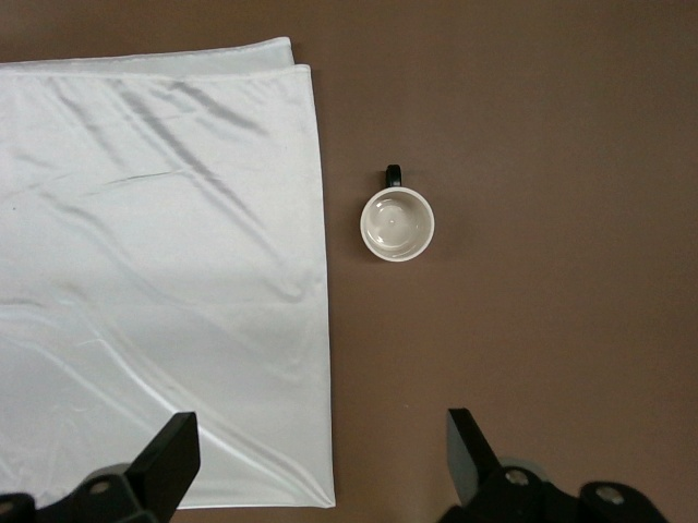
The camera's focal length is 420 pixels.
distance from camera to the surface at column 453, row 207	22.5 in
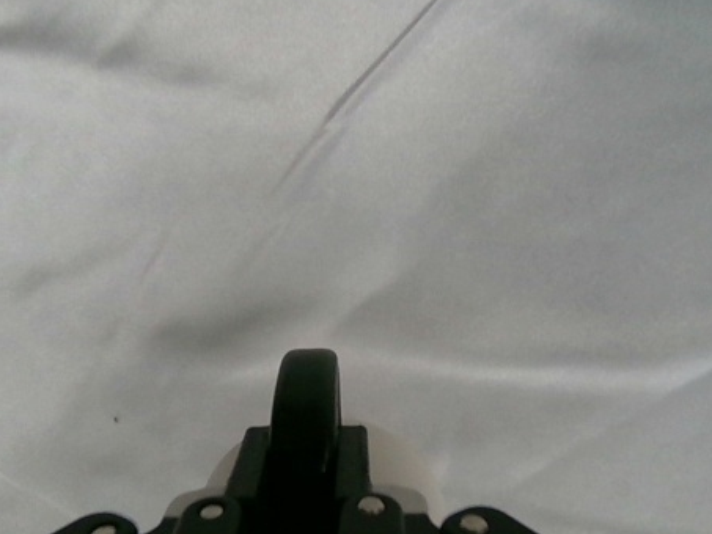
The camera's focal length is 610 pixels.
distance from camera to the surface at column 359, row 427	6.3 in
